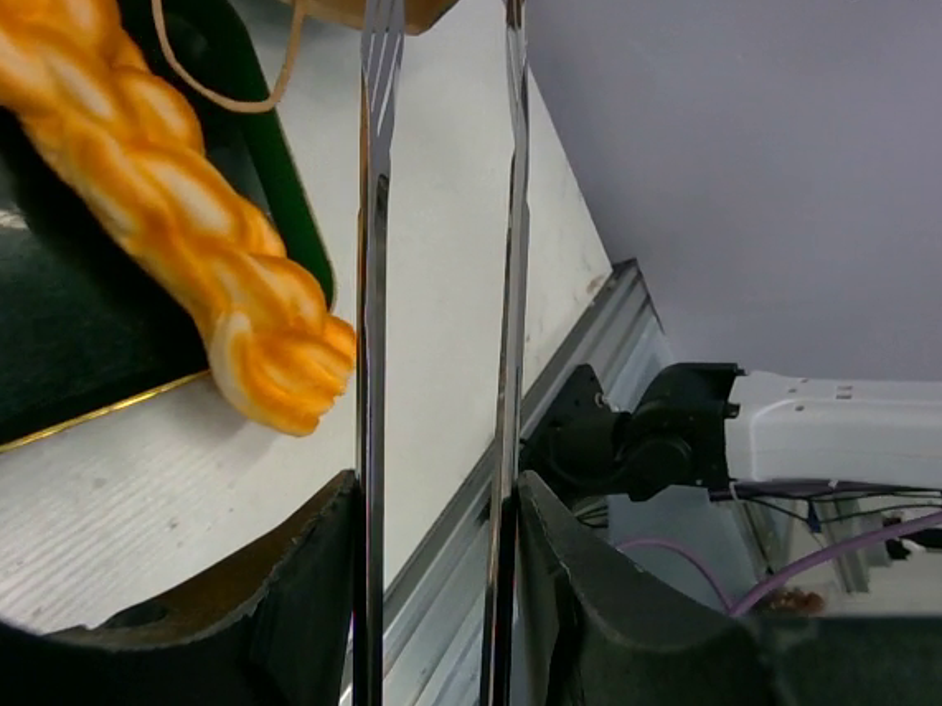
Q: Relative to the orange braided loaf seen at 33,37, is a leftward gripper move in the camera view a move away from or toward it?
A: toward
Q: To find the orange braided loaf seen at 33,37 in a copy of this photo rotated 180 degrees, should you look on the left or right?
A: right
